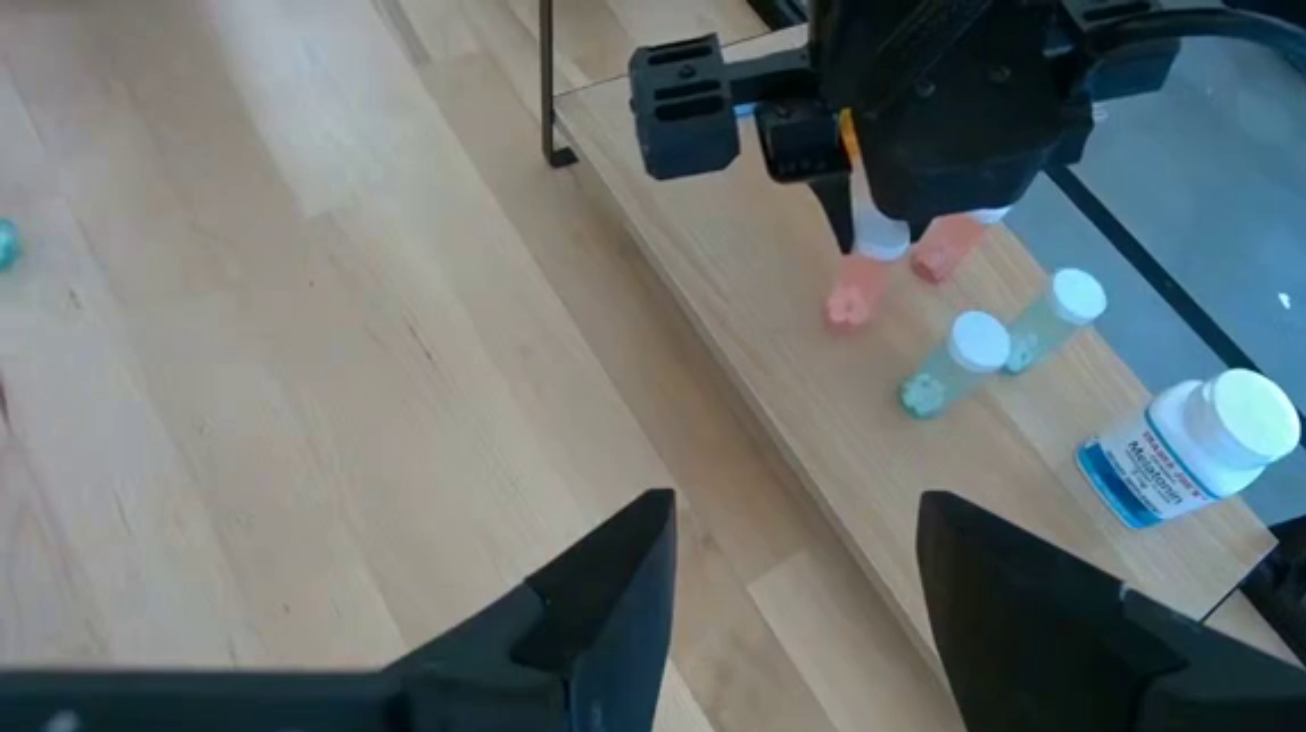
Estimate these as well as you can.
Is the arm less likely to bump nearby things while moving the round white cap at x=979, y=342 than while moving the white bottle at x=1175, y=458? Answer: yes
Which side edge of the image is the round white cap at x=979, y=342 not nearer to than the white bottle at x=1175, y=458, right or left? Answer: right
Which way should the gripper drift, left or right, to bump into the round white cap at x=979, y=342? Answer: right
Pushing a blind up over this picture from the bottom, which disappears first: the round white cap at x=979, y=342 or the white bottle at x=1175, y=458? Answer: the white bottle
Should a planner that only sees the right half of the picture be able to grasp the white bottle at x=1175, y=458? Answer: yes
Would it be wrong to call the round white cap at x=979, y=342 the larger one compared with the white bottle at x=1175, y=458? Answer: yes
